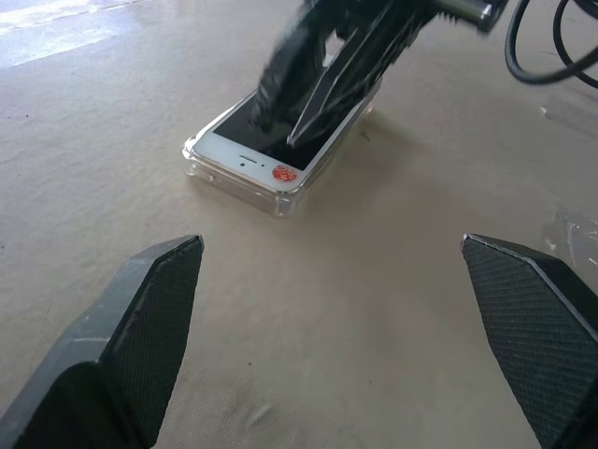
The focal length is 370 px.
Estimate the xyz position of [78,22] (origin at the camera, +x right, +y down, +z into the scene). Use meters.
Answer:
(-0.148, -0.136, 0.243)

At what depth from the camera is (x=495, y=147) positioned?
0.733 feet

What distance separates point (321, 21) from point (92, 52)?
5.95 inches

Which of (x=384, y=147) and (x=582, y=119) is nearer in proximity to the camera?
(x=384, y=147)

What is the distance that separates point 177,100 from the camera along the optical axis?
20.6 cm

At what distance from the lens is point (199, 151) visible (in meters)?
0.163

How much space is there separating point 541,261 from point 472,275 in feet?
0.084

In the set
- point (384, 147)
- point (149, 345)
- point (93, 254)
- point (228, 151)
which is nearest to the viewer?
point (149, 345)

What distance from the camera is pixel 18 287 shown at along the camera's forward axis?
120mm

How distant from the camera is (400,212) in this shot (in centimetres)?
17.5

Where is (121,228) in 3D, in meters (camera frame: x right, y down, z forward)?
(-0.069, 0.001, 0.142)

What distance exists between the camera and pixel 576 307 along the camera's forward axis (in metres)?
0.062

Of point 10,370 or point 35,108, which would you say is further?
point 35,108

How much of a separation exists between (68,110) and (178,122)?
0.176ft

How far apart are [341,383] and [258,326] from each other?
0.109 ft

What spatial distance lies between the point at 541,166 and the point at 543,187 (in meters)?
0.022

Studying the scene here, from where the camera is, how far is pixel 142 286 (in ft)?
0.227

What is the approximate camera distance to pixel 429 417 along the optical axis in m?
0.115

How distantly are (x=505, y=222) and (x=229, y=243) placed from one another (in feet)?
0.435

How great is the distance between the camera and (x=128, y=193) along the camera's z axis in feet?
0.511

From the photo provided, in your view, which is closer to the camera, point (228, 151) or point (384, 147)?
point (228, 151)

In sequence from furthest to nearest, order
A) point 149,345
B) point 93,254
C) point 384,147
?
point 384,147 > point 93,254 > point 149,345

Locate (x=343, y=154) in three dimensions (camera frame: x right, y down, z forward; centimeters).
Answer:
(2.4, -3.9, 20.0)
